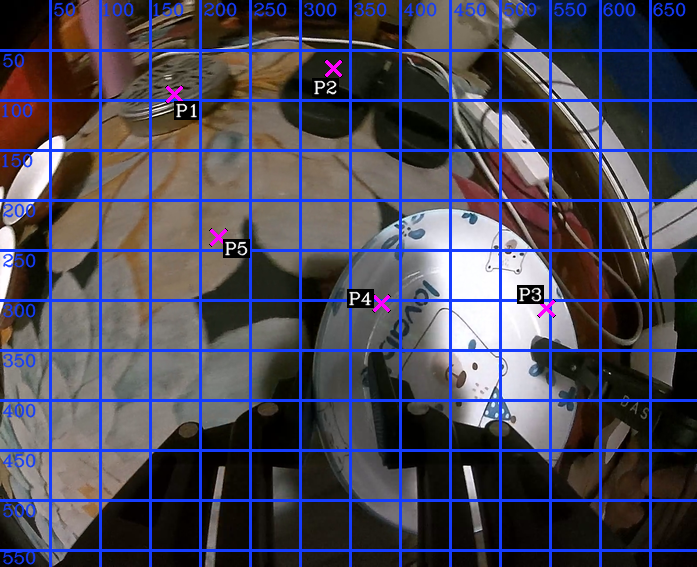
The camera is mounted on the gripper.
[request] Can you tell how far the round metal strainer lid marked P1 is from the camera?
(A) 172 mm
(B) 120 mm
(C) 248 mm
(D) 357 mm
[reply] A
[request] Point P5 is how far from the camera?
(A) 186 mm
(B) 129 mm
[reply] A
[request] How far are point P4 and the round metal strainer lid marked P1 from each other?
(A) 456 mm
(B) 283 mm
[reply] B
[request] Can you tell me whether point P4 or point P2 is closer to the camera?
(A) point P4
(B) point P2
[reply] A
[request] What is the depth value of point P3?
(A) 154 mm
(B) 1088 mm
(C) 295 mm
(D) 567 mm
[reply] A
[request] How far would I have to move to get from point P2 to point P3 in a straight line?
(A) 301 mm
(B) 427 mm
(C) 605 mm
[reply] A
